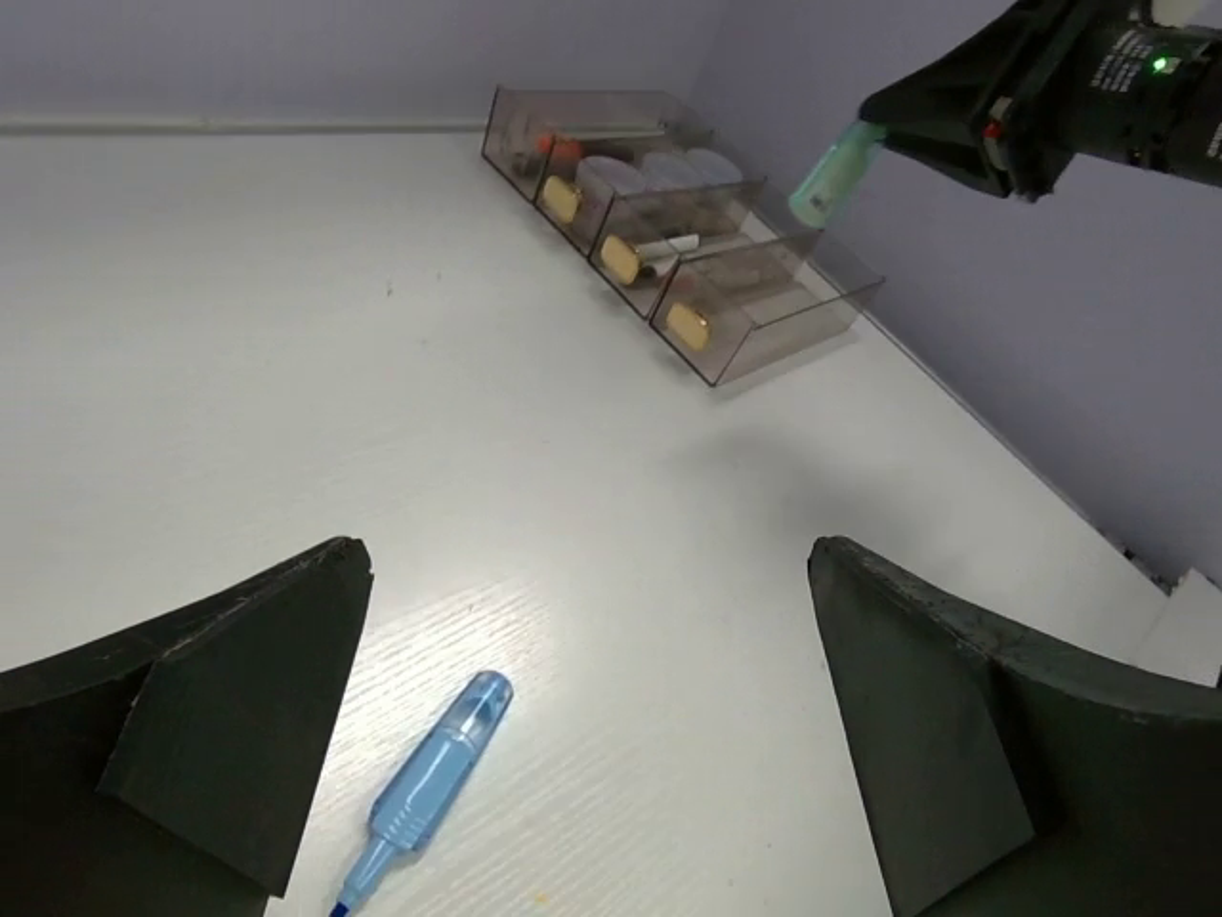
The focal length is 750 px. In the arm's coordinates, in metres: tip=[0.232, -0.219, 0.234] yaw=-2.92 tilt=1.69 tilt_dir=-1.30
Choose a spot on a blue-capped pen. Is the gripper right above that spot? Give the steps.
Blue-capped pen: pixel (413, 803)
Spot straight below the gripper: (408, 882)
Gap right in the picture ≈ -0.005 m
Gap up in the picture ≈ 0.026 m
Picture right, in the arm's axes = (cos(yaw), sin(yaw)) = (cos(-2.92), sin(-2.92)) = (-0.976, -0.220)
Picture up, in the arm's axes = (-sin(yaw), cos(yaw)) = (0.220, -0.976)
Move = gap right · picture right + gap up · picture up = -0.005 · (-0.976, -0.220) + 0.026 · (0.220, -0.976) = (0.011, -0.024) m
New position = tip + move = (0.232, -0.219) + (0.011, -0.024) = (0.243, -0.243) m
Length of the move = √(0.011² + (-0.024)²) = 0.026 m
Lined up (within 0.02 m)? 0.026 ≥ 0.02, so no
